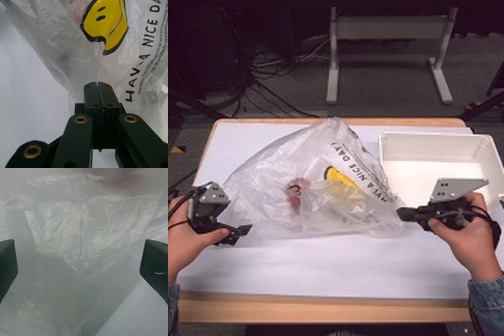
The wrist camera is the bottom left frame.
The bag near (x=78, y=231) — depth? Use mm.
169 mm.

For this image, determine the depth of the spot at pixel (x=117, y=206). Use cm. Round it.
About 18 cm.

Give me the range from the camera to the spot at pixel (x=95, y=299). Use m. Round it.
That's 0.15 m.

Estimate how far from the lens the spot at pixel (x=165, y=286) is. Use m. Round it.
0.09 m, roughly.

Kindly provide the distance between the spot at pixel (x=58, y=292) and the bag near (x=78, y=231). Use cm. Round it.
7 cm

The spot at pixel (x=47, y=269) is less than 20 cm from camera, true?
yes

